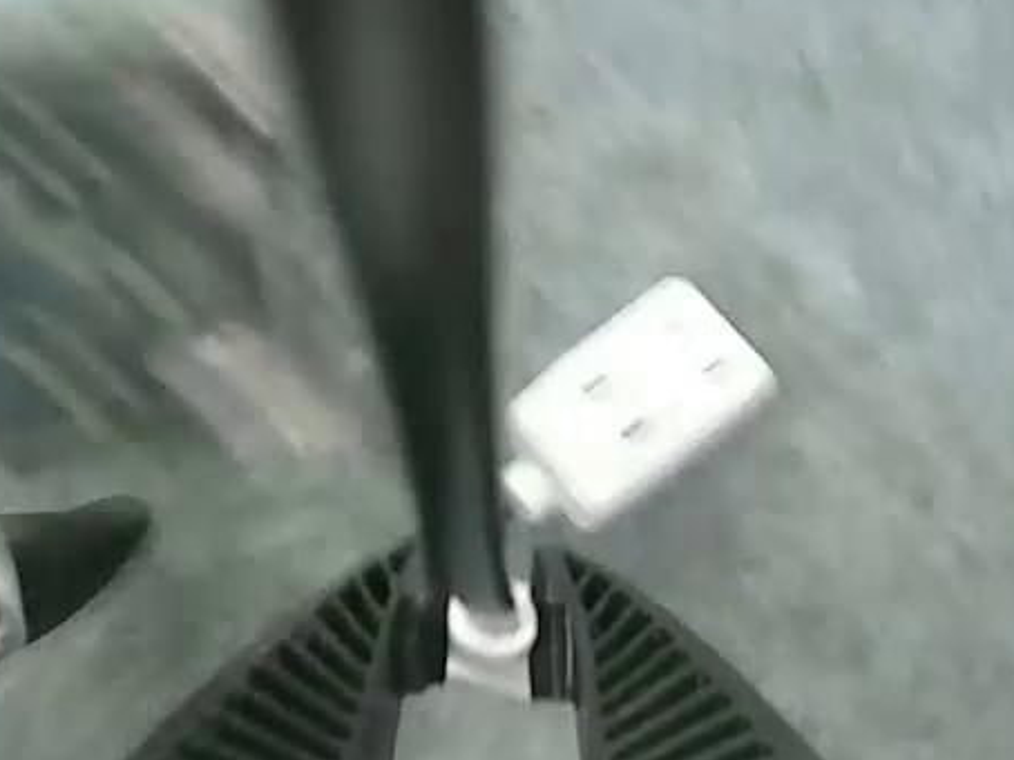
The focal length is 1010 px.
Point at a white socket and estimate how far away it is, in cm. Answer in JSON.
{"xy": [635, 405], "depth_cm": 19.9}
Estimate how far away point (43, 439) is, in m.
0.214
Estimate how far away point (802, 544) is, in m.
0.217
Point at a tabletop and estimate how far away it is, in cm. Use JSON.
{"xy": [988, 206], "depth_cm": 24.2}
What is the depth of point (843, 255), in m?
0.236
